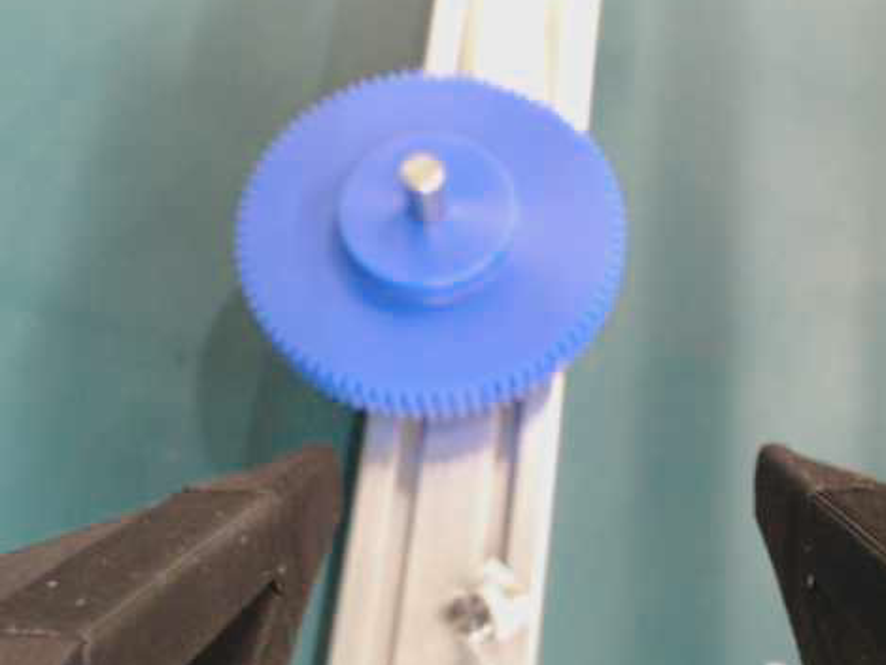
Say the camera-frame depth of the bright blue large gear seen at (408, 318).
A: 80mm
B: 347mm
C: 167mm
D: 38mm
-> B: 347mm
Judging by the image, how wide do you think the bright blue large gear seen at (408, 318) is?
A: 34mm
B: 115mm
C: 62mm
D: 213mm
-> B: 115mm
